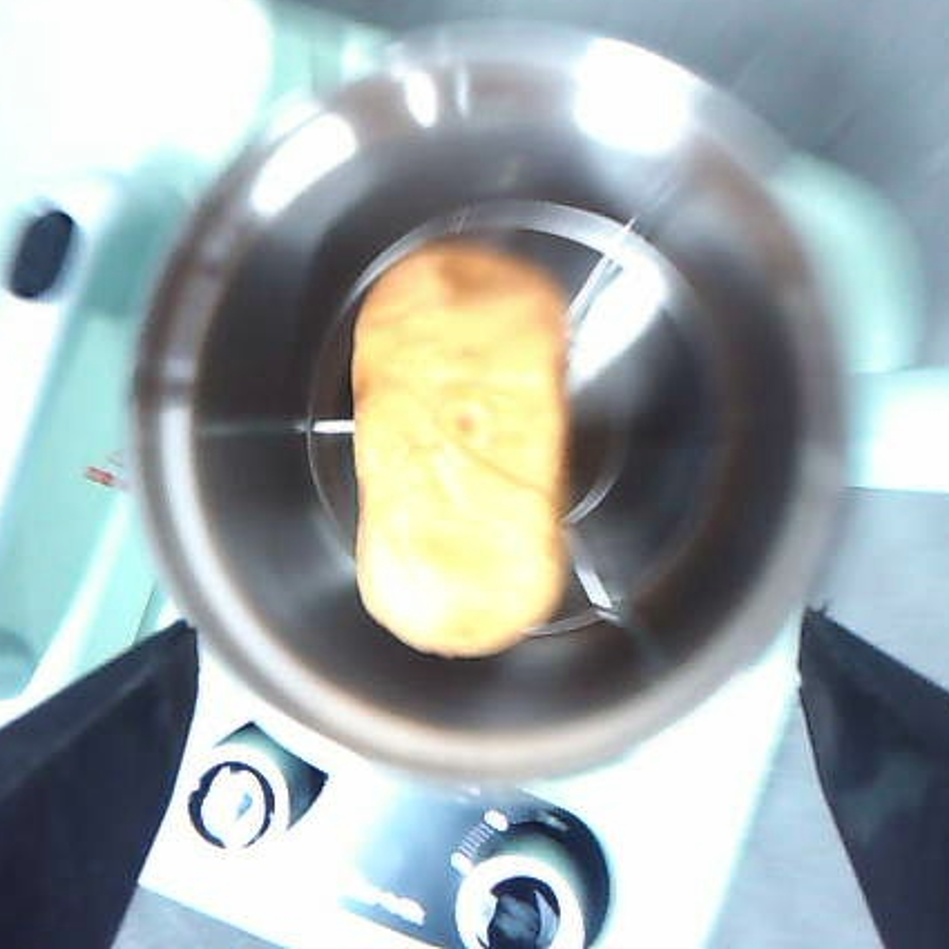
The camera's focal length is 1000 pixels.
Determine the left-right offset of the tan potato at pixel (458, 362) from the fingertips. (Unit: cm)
0.9 cm to the left
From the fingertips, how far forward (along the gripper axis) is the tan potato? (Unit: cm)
10.1 cm
